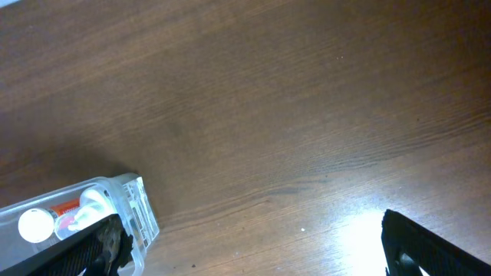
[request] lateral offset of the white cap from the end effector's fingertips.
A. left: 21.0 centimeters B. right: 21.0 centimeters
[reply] A
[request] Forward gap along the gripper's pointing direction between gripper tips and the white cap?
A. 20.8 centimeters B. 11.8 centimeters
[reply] B
